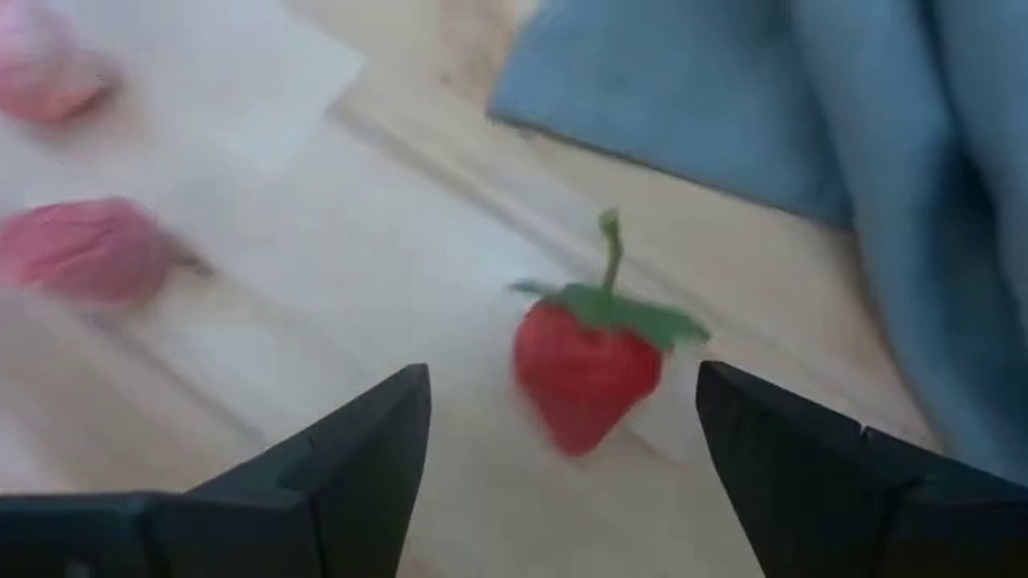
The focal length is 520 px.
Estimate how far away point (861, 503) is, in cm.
6.2
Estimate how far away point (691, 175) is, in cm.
13.4
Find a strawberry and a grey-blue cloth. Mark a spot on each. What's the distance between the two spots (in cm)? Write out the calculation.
Strawberry: pixel (595, 337), depth ~ 11.6 cm
Grey-blue cloth: pixel (837, 106), depth ~ 11.8 cm
Difference across the image ~ 7.6 cm
Depth difference = 11.8 - 11.6 = 0.2 cm
Total distance = sqrt(difference across the image**2 + depth difference**2) = sqrt(7.6**2 + 0.2**2) = 7.6 cm
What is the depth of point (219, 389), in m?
0.127
